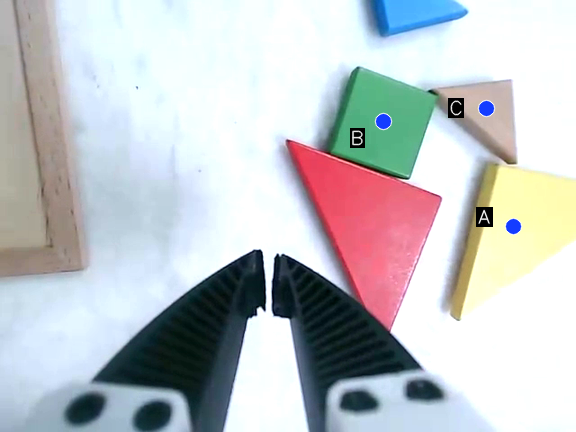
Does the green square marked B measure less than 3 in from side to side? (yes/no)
Yes
